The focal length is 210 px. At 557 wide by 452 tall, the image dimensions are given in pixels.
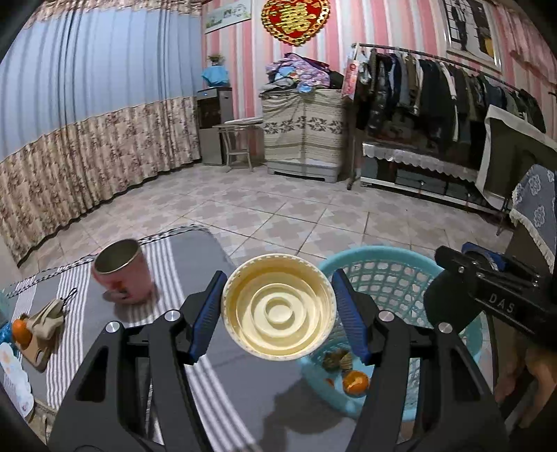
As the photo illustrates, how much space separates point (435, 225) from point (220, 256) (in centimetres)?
152.8

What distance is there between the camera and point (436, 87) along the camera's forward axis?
1067 millimetres

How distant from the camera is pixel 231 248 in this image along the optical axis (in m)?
1.132

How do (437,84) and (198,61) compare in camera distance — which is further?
(198,61)

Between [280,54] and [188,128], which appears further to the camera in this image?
[188,128]

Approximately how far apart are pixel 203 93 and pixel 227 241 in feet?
6.903

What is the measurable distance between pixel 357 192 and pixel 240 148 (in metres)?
1.471

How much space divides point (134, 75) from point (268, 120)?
1.680 metres

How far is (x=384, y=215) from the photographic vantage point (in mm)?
1393

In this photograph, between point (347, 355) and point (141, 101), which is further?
point (141, 101)

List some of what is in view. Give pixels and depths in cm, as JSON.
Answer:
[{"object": "pink mug", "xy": [122, 275], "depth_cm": 19.8}, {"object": "cream cup", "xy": [279, 310], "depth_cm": 10.8}, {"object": "blue basket", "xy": [400, 269], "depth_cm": 29.1}]

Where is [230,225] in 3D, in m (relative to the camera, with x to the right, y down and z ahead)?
(-0.303, 0.026, 1.342)

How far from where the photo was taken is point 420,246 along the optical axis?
106.5cm

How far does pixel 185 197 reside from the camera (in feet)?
5.802

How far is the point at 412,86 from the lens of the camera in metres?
1.134

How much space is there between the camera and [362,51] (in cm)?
127.9

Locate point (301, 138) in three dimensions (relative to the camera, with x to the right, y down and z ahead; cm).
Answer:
(21.1, -74.6, 183.6)

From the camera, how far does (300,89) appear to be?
5.190ft
